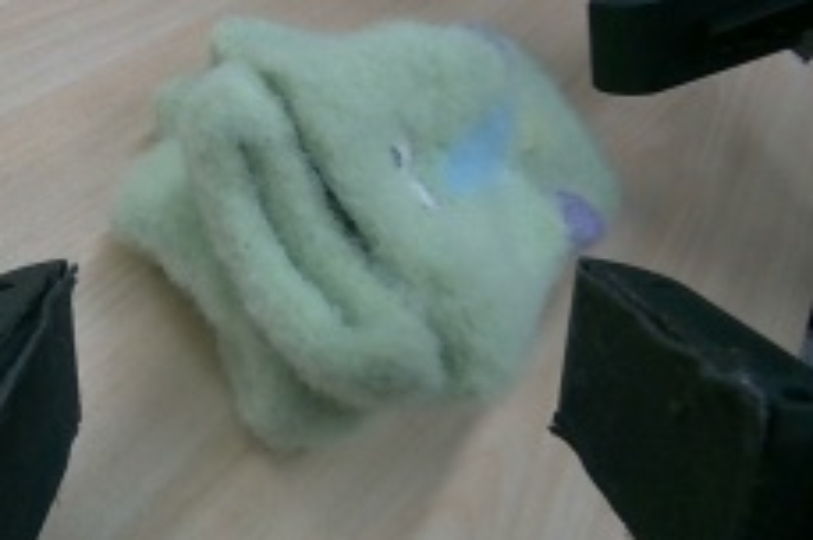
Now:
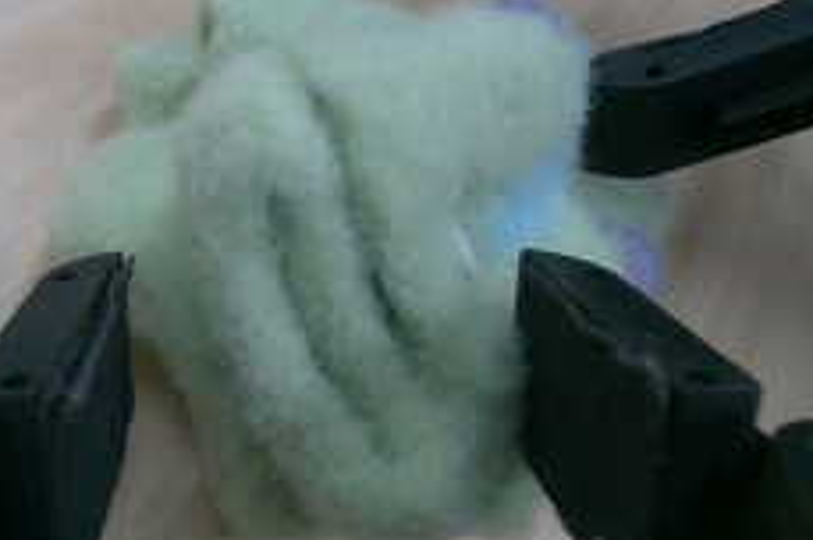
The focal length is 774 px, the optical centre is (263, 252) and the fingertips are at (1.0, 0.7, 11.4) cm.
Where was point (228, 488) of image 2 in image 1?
[252, 399]
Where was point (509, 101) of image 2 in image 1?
[427, 77]
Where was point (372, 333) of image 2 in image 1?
[331, 238]
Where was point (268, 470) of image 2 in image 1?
[287, 371]
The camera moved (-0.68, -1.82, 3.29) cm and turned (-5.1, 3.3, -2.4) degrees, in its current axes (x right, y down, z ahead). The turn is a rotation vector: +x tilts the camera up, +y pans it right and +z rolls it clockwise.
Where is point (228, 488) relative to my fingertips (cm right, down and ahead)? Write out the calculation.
Match in image 1: (252, 399)
Lens distortion: small
With the camera's turn undone = (252, 399) rotated by (5.1, -3.3, 2.4) degrees = (203, 327)
Parallax in y = 327 - 488 = -161 px
Pixels from centre = 327 - 252 = 75 px
Depth = (focal length × move down - pixels from centre × move ahead) / parallax = (774 × (-1.82) - 75 × 3.29) / (-161) = (-1408.68 - 246.75) / (-161) = -1655.43 / (-161) = 10.3 cm
Right of the camera = (x - centre x) × depth / focal length = (228 - 263) × 10.3 / 774 = -0.5 cm
Down from the camera = (y - centre y) × depth / focal length = (488 - 252) × 10.3 / 774 = 3.1 cm
Offset = (right, down, depth) - fingertips = (-0.5, 3.1, 10.3) - (1.0, 0.7, 11.4) = (-1.5, 2.4, -1.1) cm
Between the fingers? no
